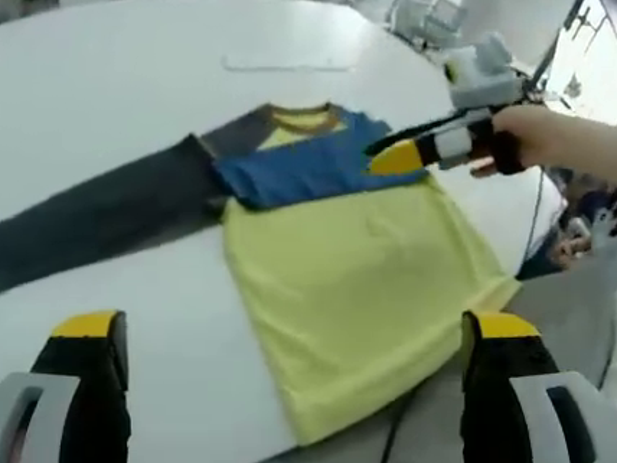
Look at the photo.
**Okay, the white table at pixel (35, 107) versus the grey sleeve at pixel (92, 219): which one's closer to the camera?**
The grey sleeve, I think.

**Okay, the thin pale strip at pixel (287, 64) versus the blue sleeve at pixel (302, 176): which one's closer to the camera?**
The blue sleeve, I think.

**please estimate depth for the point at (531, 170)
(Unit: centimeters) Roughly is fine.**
65 centimeters from the camera.

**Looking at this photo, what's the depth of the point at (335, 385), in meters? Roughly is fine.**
0.26 meters from the camera.

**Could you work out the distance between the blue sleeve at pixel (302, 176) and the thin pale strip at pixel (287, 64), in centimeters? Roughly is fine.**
Approximately 34 centimeters.

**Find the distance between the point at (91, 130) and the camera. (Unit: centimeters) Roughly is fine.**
Roughly 33 centimeters from the viewpoint.

